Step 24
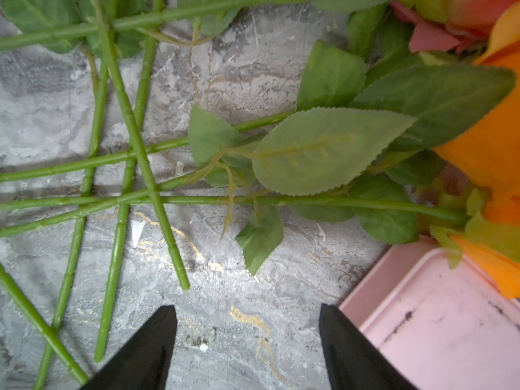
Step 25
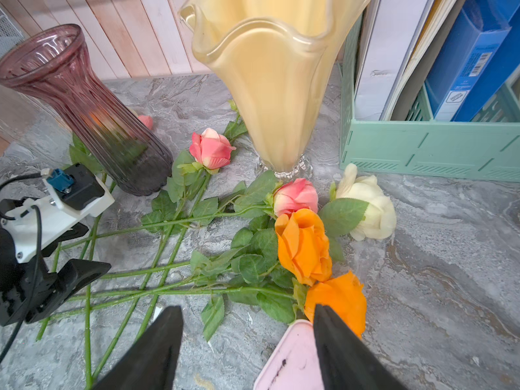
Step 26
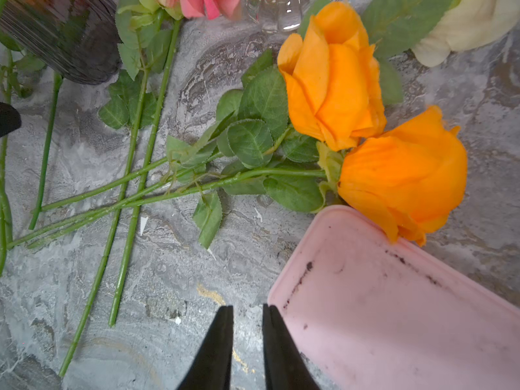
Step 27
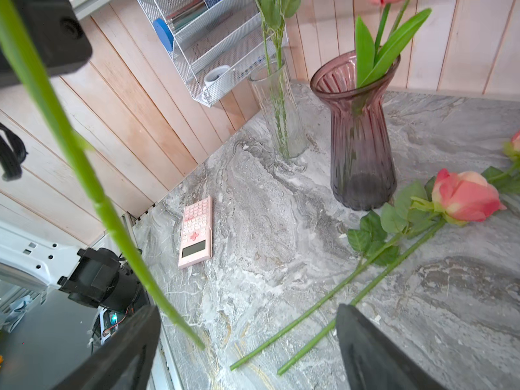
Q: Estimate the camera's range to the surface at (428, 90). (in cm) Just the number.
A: 50.9
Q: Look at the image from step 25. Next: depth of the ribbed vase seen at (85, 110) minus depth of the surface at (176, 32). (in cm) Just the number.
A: -26.3
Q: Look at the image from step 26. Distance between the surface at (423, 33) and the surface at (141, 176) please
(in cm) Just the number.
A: 25.8
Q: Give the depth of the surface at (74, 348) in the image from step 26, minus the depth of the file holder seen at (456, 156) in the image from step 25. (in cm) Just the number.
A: -5.8
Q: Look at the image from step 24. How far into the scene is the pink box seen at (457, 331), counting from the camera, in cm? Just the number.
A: 13.3
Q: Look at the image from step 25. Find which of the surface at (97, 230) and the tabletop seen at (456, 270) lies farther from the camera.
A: surface at (97, 230)
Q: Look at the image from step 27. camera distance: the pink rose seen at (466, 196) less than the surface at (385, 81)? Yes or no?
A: No.
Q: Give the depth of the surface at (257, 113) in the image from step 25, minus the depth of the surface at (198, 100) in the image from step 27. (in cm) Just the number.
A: -44.5
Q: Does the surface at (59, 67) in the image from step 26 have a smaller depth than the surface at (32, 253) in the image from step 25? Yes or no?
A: No.
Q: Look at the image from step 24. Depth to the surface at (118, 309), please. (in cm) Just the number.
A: 15.5
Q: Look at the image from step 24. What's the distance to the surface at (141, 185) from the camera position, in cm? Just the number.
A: 14.0
